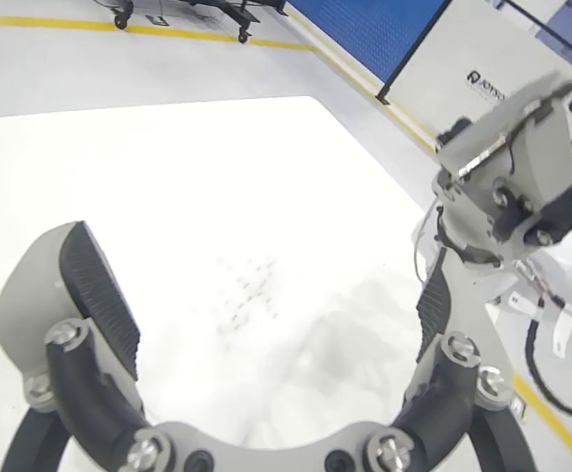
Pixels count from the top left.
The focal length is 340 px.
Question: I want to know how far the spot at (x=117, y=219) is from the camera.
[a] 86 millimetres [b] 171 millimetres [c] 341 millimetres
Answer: [c]

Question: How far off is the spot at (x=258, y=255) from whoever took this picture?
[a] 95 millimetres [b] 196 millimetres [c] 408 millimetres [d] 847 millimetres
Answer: [c]

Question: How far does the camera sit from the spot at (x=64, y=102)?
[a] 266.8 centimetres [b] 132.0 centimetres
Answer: [b]

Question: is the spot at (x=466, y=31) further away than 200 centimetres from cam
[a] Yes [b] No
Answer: [a]

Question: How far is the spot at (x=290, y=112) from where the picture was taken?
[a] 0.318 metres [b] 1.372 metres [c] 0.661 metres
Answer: [c]

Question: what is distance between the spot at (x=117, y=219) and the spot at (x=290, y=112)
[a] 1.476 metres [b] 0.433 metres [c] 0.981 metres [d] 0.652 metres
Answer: [b]

